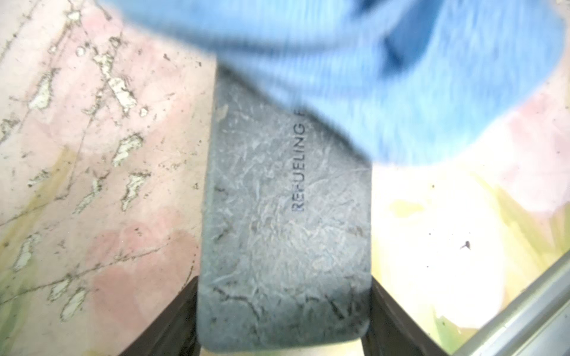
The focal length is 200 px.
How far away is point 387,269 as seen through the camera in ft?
0.376

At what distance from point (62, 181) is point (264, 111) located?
107 millimetres

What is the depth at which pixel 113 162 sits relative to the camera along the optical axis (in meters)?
0.100

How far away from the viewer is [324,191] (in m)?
0.072

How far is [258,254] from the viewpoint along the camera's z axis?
0.068 metres

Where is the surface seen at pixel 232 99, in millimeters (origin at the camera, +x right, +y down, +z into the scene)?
(-16, -23, 66)

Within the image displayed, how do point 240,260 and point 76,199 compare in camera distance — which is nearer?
point 240,260

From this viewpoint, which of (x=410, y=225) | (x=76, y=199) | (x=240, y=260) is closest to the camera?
(x=240, y=260)

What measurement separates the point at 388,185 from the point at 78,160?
164 mm

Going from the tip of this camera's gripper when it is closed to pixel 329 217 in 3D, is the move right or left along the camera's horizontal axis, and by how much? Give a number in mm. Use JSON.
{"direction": "right", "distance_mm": 18}

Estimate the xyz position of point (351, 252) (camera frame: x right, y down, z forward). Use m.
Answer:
(0.026, 0.027, 0.074)

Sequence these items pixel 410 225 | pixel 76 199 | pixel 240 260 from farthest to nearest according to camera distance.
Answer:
pixel 410 225 > pixel 76 199 > pixel 240 260

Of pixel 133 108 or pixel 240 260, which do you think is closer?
pixel 240 260

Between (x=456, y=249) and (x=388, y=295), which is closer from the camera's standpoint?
(x=388, y=295)

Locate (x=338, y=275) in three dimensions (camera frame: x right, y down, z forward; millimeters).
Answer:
(21, 35, 73)

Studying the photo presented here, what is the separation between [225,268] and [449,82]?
90 millimetres

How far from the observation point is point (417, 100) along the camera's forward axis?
0.063 m

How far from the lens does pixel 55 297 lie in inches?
3.70

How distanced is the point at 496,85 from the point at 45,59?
18.8 cm

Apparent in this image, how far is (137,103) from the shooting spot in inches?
4.03

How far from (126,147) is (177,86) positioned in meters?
0.039

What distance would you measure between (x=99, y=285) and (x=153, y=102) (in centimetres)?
8.8

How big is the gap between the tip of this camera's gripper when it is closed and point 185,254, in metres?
0.051

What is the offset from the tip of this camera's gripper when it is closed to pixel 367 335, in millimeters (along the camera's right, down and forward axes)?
(34, 9, -16)

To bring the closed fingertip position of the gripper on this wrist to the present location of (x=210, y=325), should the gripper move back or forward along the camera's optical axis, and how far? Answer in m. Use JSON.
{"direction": "back", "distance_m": 0.030}

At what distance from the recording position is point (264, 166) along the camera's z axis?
0.069 m

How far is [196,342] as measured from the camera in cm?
7.7
